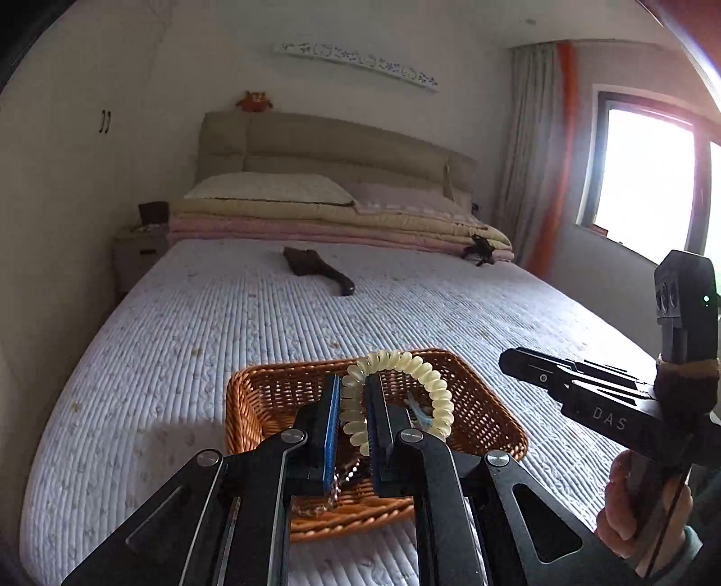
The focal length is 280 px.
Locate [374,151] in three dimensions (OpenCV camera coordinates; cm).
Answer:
(12.6, -97.3, 153.8)

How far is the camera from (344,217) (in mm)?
1097

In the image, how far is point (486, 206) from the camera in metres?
2.11

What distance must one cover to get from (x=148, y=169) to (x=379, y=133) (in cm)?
151.3

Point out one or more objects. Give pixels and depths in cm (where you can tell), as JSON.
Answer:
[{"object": "wicker basket", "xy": [253, 405], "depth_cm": 27.6}, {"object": "cream spiral hair tie", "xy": [428, 383]}]

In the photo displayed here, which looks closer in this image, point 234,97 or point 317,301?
point 317,301

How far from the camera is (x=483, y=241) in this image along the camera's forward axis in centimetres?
122.5

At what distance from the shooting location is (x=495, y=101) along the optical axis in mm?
1639

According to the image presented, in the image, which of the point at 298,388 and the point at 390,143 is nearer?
the point at 298,388

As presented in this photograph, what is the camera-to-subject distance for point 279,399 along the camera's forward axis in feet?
0.98

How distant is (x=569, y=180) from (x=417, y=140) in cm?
118.2

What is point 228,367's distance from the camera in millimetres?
361

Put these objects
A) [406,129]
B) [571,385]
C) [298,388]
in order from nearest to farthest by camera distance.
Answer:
1. [571,385]
2. [298,388]
3. [406,129]

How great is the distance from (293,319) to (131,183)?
1.70m

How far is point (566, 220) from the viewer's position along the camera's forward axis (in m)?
1.54

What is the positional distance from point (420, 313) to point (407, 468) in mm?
564

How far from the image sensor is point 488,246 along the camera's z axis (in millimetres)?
1219

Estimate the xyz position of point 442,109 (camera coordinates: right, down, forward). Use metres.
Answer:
(0.655, -1.475, 1.604)
